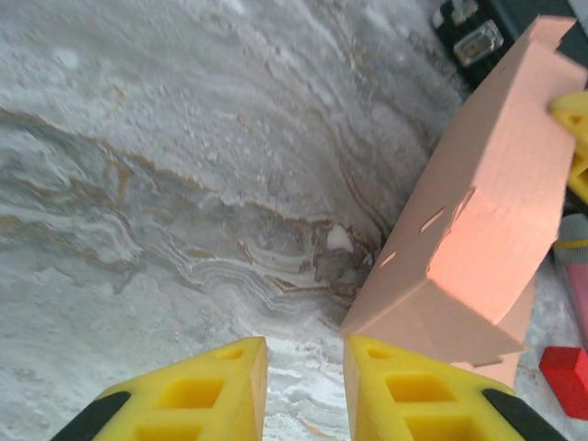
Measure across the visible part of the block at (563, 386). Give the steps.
Physical size ≈ 5.7 cm
Endpoints: (563, 346), (563, 409)
Size in the image = 409 − 346 = 63 px
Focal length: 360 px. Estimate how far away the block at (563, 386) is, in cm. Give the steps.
Distance from the camera = focal length × physical size ÷ size in the image = 360 × 5.7 ÷ 63 = 32.6 cm
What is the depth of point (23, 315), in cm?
14.2
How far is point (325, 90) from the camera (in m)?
0.27
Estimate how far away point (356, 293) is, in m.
0.24
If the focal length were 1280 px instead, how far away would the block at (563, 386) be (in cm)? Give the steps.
Distance from the camera = focal length × physical size ÷ size in the image = 1280 × 5.7 ÷ 63 = 115.8 cm
